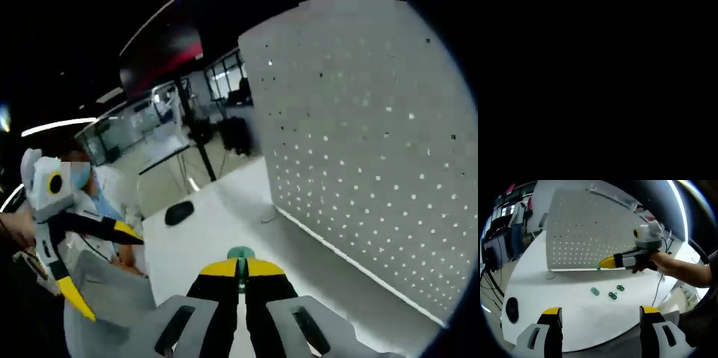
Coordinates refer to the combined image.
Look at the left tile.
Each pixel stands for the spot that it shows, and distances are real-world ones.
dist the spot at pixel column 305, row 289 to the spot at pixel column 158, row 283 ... 11.8 inches
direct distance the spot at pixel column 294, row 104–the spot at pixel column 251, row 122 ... 93.1 inches
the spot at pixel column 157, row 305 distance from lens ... 8.6 inches
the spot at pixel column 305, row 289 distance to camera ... 8.2 inches
